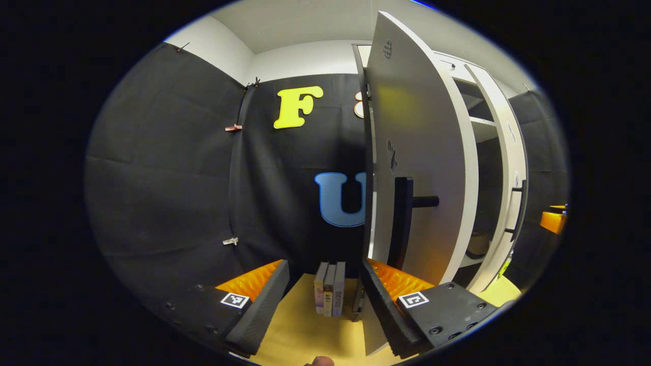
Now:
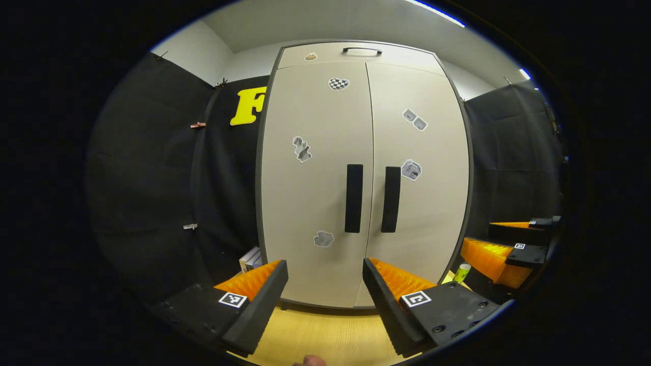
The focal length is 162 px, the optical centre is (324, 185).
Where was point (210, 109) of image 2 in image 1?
[246, 110]
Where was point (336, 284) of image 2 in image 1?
hidden
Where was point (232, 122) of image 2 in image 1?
[275, 125]
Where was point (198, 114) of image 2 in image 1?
[231, 115]
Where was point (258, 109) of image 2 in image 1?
[306, 110]
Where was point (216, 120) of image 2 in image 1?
[254, 123]
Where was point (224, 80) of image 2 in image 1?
[256, 79]
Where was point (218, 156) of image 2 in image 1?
[262, 163]
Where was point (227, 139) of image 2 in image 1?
[270, 144]
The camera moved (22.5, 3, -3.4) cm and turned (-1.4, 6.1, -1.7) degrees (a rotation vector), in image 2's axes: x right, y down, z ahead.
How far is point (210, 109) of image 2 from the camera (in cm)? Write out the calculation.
Same point in image 1: (246, 110)
Lens distortion: too large to triangulate
Estimated depth ≈ 79.6 cm
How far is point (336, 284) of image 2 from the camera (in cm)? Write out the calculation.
Same point in image 1: hidden, so can't triangulate
Estimated depth ≈ 36.0 cm
